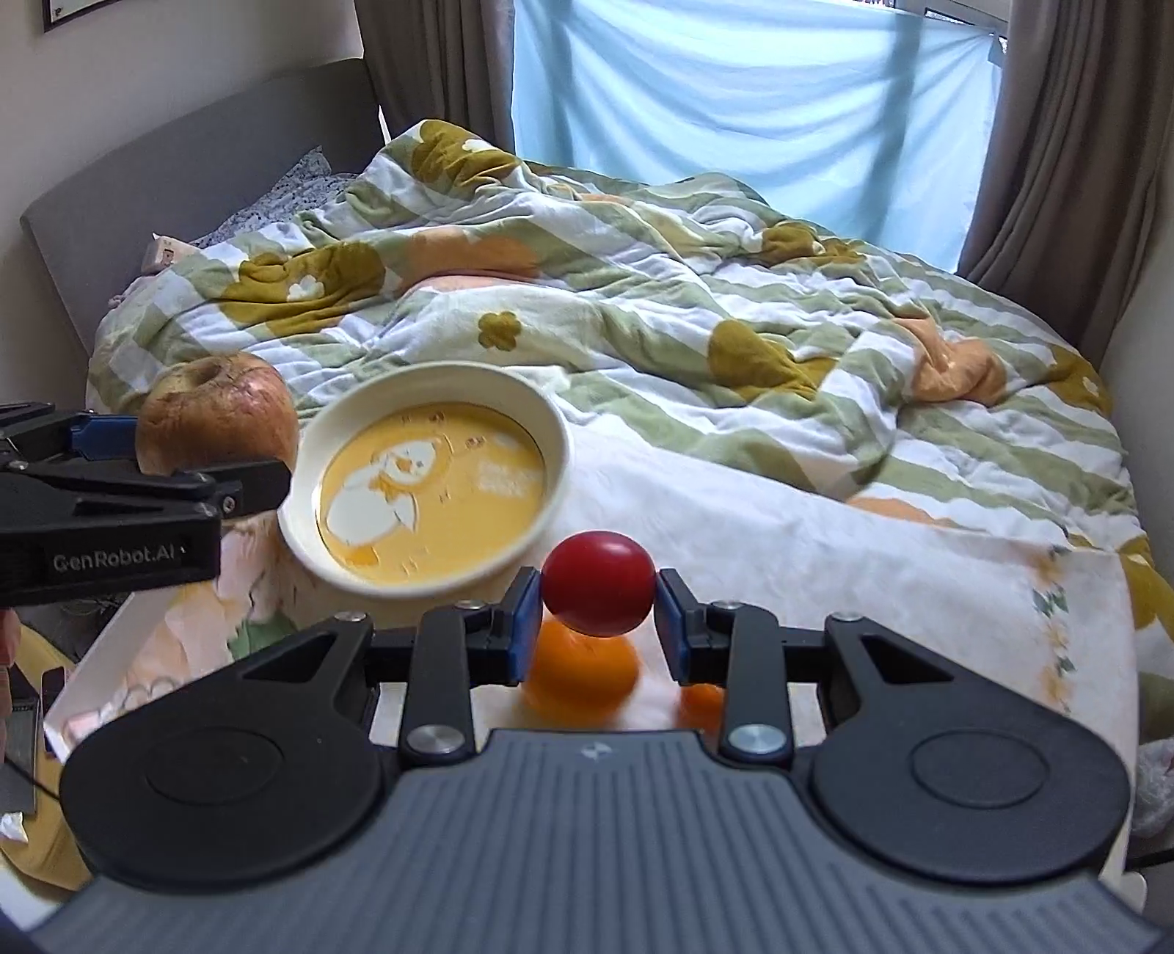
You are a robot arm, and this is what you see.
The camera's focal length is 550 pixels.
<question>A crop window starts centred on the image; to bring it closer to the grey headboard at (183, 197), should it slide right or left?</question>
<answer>left</answer>
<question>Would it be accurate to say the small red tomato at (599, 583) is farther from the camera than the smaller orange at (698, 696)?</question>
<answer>no</answer>
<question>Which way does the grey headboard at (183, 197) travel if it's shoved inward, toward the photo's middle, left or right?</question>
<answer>right</answer>
